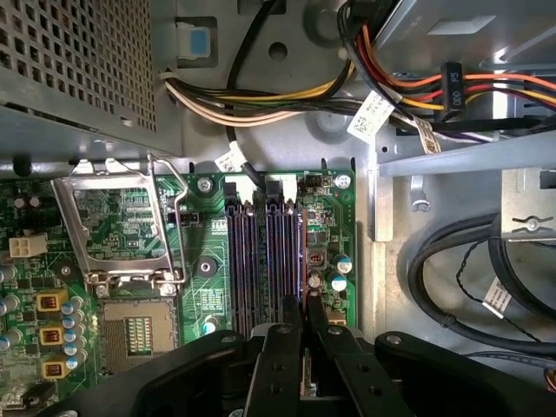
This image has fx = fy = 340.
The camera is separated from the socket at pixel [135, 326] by 18.5 cm.
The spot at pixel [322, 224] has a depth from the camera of 18.3 cm.
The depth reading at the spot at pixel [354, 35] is 13.0 cm.
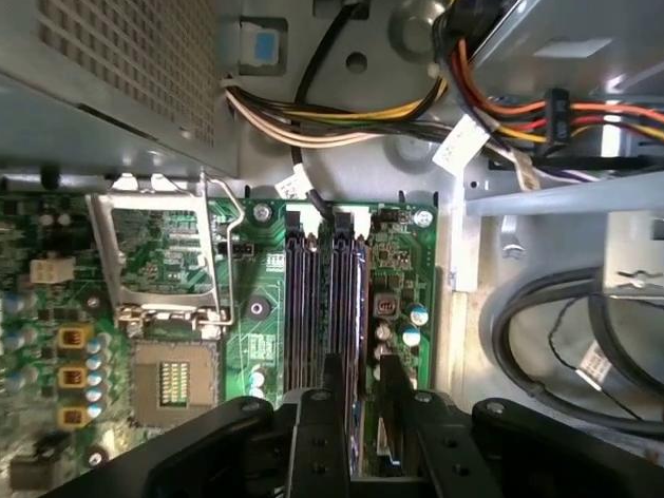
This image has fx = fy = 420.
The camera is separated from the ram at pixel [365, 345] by 18.3 cm.
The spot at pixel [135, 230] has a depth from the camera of 18.8 cm.
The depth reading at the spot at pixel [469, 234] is 19.4 cm.
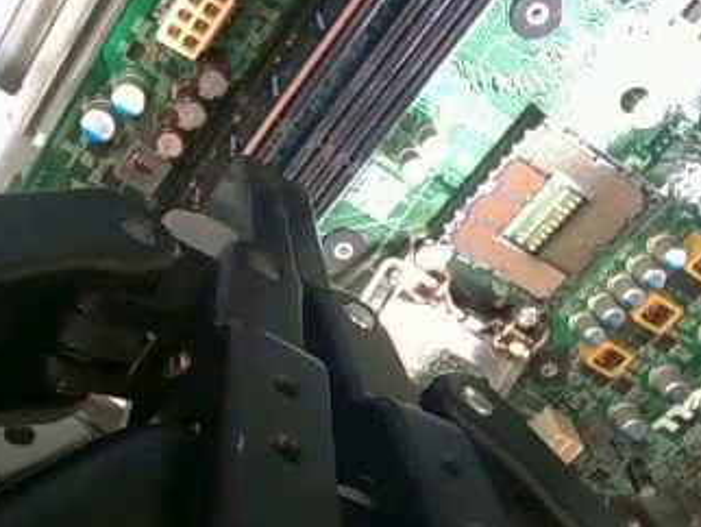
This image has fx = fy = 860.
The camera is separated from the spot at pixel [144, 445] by 8.4 cm.
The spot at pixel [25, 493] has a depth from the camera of 7.1 cm.
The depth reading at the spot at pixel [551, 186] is 22.9 cm.
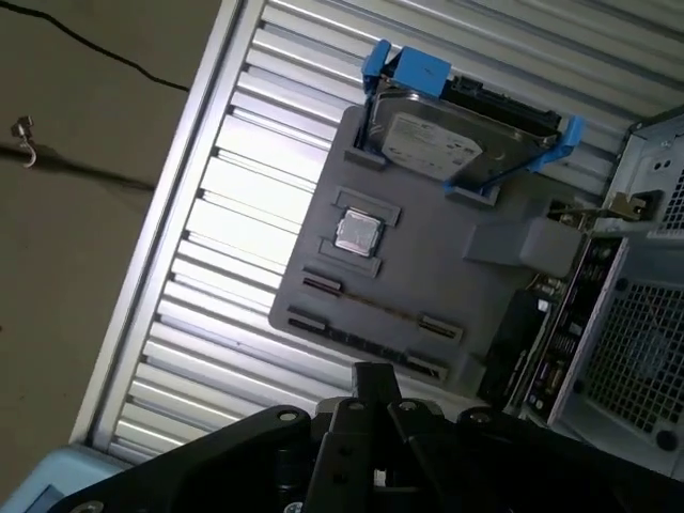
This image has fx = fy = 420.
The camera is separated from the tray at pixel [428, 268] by 36.9 cm.
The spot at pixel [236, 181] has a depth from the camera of 37.3 cm.
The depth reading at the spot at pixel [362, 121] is 29.3 cm.
